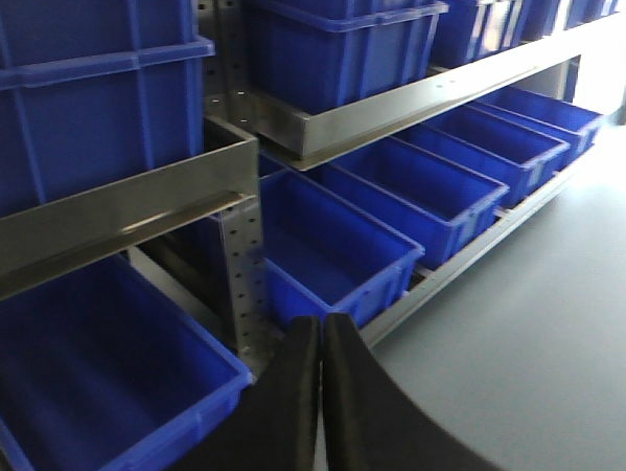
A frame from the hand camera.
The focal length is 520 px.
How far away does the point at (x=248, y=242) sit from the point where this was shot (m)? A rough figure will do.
1.02 metres.
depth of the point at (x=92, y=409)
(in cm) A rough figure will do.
It's 102 centimetres away.
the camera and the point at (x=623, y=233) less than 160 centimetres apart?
Nope
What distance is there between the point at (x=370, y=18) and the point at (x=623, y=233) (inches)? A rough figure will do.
Around 69 inches.
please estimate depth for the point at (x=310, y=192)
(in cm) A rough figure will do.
It's roughly 149 centimetres from the lens.
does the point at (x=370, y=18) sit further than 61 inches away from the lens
Nope
